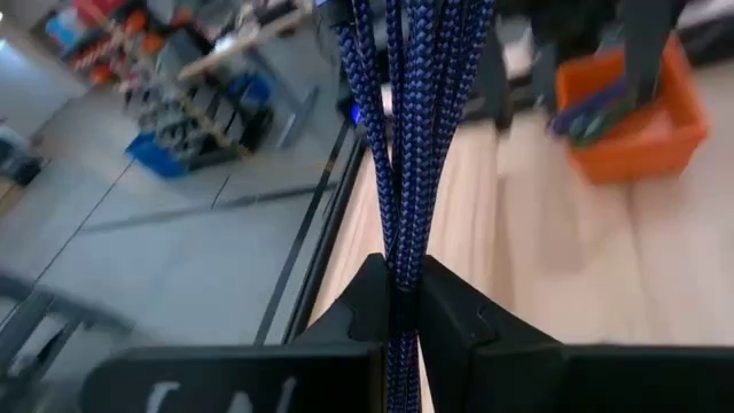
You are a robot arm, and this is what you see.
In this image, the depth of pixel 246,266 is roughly 217.3 cm.
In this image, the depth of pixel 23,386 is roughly 230.0 cm.
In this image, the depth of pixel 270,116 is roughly 331.8 cm.
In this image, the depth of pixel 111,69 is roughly 275.8 cm.
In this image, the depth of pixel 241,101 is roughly 306.2 cm.
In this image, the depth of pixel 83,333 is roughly 263.9 cm.
